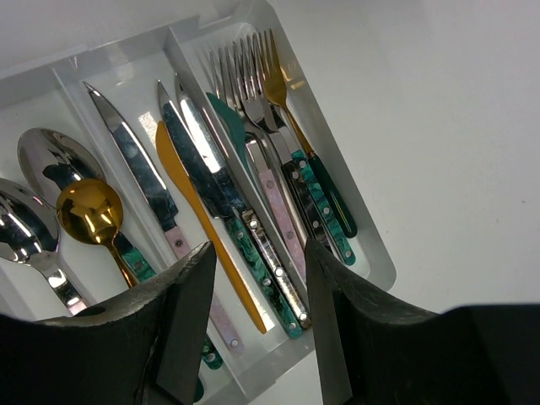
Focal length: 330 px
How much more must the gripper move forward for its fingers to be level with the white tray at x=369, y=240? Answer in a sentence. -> The approach depth from the fingertips to the white tray at x=369, y=240 is about 9 centimeters.
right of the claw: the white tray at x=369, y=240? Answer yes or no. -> Yes
